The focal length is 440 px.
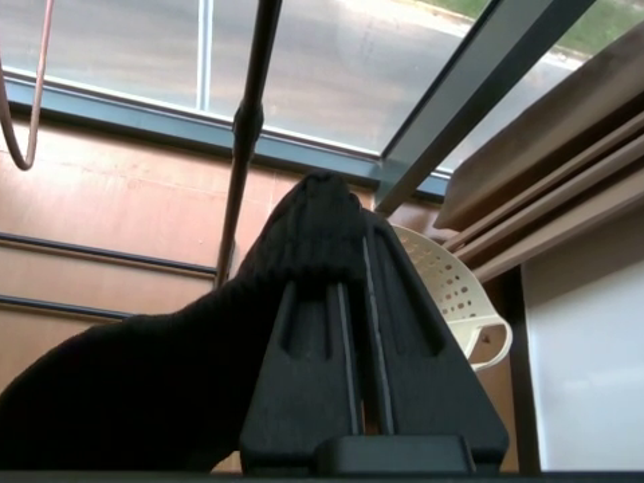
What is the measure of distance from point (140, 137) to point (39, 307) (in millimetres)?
541

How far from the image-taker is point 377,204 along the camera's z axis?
4.630 feet

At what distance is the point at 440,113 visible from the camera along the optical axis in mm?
1072

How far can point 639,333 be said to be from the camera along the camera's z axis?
992mm

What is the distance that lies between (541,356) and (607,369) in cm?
21.6

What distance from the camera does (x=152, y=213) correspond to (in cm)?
118.4

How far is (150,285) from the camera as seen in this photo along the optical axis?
1.123m

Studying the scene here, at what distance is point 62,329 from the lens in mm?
1025

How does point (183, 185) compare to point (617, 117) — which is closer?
point (617, 117)

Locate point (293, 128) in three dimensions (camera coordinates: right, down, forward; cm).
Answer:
(-9.8, -37.5, 142.4)

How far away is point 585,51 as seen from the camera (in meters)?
0.956

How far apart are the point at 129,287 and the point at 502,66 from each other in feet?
3.322

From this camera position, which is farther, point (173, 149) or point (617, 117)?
point (173, 149)

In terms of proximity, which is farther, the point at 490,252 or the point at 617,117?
the point at 490,252

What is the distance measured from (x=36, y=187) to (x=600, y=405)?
1538 millimetres

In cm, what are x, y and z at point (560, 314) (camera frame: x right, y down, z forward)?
(66.6, 20.5, 121.7)

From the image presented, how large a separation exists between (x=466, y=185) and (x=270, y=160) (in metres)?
0.590

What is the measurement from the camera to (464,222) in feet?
4.279

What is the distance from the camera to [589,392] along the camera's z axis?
1089 millimetres

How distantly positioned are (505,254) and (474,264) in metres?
0.114

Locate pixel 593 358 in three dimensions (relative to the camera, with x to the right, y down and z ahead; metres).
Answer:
(0.685, 0.297, 1.095)
